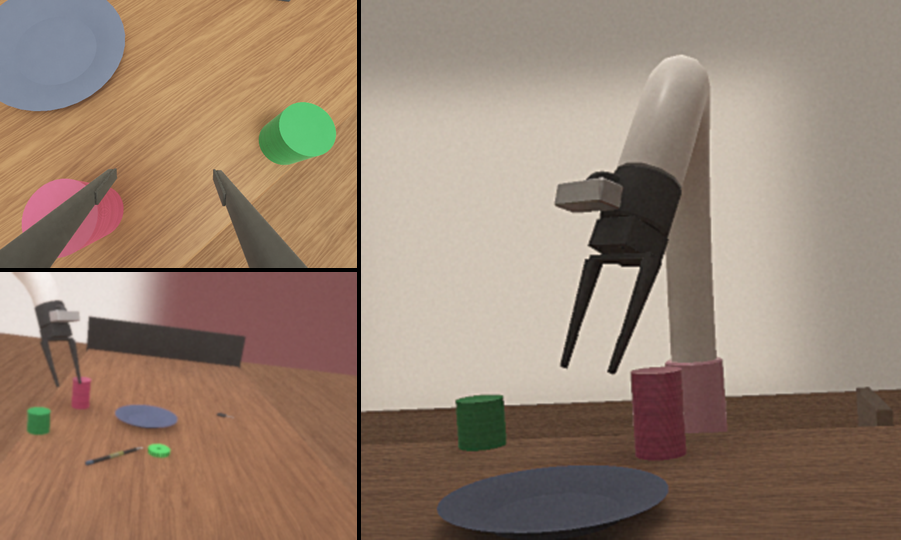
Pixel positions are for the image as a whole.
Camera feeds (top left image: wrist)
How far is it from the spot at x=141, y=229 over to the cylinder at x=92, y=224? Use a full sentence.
Measured point to point, the spot at x=141, y=229 and the cylinder at x=92, y=224 are 8.1 cm apart.
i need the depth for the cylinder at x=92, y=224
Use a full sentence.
The z-distance from the camera to the cylinder at x=92, y=224 is 14.2 cm.
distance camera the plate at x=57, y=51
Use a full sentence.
Relative to the camera, the plate at x=57, y=51 sits at a depth of 26.1 cm.
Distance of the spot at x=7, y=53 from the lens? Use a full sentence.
Measured from the camera, the spot at x=7, y=53 is 25.5 cm away.
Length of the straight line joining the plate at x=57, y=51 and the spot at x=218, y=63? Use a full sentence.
Going straight from the plate at x=57, y=51 to the spot at x=218, y=63 covers 18.8 cm.
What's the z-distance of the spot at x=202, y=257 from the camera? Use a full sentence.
Along the camera's viewing axis, the spot at x=202, y=257 is 82.5 cm out.
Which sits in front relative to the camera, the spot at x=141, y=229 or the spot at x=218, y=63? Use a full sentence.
From the camera's viewpoint, the closer of the spot at x=141, y=229 and the spot at x=218, y=63 is the spot at x=141, y=229.
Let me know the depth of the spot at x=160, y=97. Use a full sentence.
The distance from the camera to the spot at x=160, y=97 is 25.2 cm.
